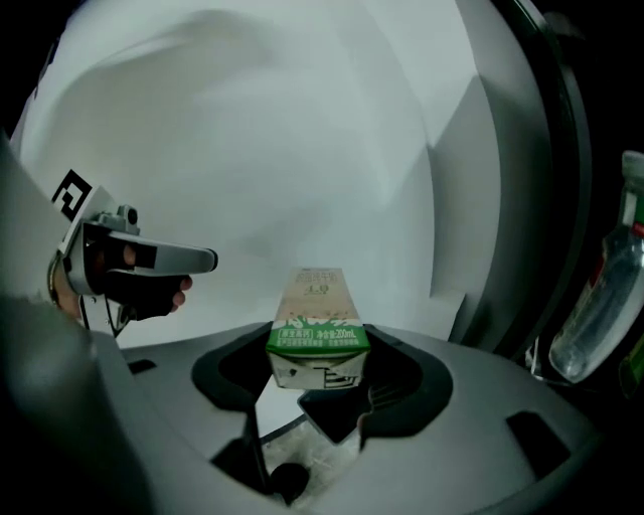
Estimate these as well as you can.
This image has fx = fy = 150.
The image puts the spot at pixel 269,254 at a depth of 28.0 centimetres.
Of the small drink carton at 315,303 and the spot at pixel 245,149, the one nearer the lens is the small drink carton at 315,303.
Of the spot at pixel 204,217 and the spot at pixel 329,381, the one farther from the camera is the spot at pixel 204,217.
